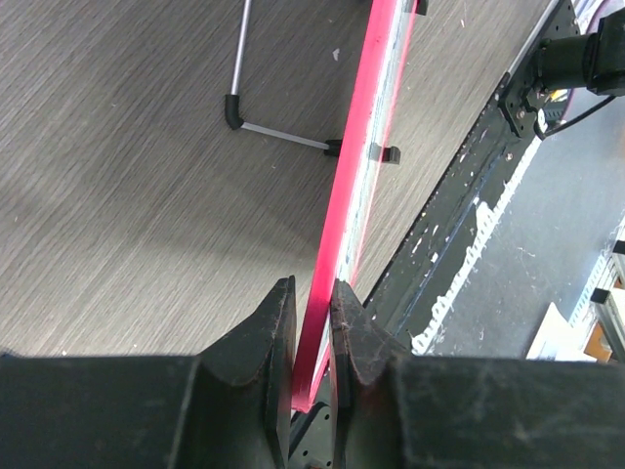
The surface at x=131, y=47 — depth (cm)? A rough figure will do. 28 cm.
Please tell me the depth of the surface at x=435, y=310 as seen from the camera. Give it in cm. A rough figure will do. 51 cm.
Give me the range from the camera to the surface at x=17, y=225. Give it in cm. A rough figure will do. 26 cm.
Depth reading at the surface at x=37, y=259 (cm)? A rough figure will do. 26 cm.
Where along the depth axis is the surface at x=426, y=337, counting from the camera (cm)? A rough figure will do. 51 cm.
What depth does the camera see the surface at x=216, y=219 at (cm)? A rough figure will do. 33 cm.
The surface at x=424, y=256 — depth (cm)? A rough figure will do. 49 cm.
